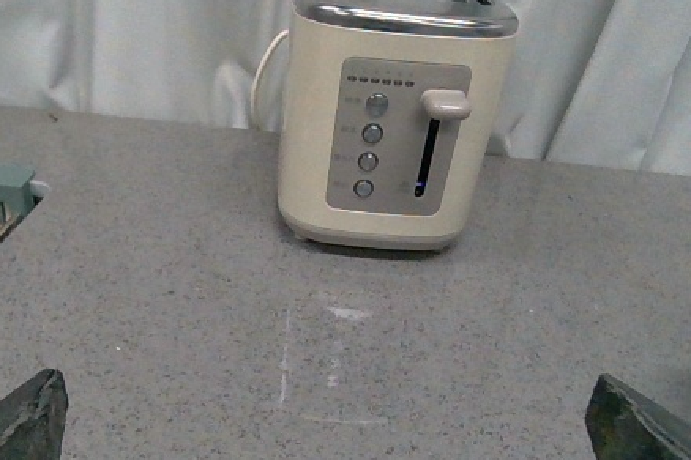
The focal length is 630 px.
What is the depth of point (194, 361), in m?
0.387
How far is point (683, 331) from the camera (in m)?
0.442
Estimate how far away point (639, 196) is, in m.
0.641
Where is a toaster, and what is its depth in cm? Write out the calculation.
Pixel: (401, 48)
Edge pixels: (284, 96), (494, 115)
Size in pixels = √((494 − 284)² + (115 − 96)²) = 211 px
True size ≈ 14.7 cm
Distance from the camera = focal length × true size / size in pixels = 630 × 14.7 / 211 = 43.9 cm
